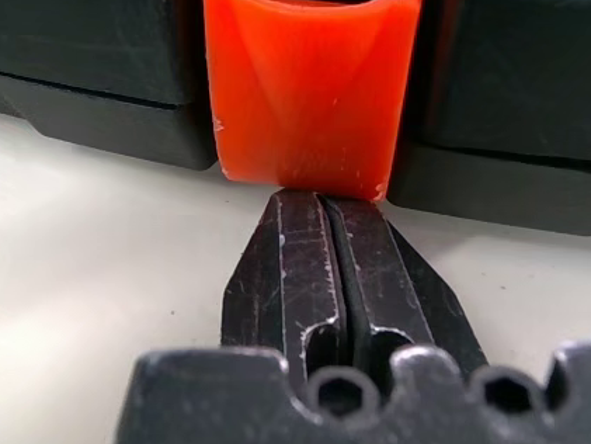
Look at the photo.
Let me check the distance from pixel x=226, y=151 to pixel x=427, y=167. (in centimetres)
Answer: about 3.2 centimetres
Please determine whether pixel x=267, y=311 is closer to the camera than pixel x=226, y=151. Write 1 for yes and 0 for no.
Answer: 1
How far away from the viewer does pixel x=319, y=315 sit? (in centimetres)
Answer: about 6.3 centimetres
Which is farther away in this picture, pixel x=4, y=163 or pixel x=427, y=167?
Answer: pixel x=4, y=163
